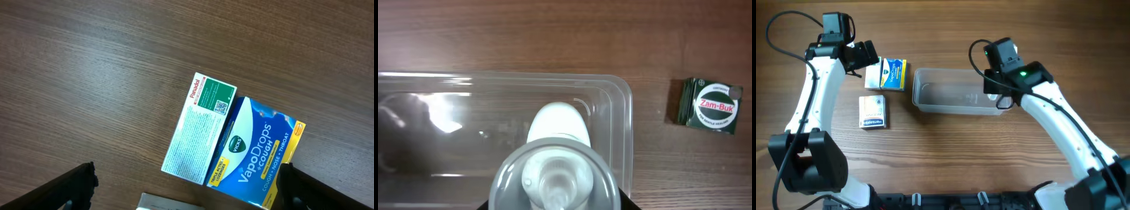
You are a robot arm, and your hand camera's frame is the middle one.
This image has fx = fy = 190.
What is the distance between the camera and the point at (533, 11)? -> 257 mm, roughly.
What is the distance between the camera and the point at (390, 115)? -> 250 mm, roughly.
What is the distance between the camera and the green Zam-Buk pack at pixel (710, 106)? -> 234 mm, roughly.
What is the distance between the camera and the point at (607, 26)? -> 259 mm, roughly.
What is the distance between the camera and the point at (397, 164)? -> 249 mm, roughly.
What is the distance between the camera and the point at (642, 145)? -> 258 mm, roughly.
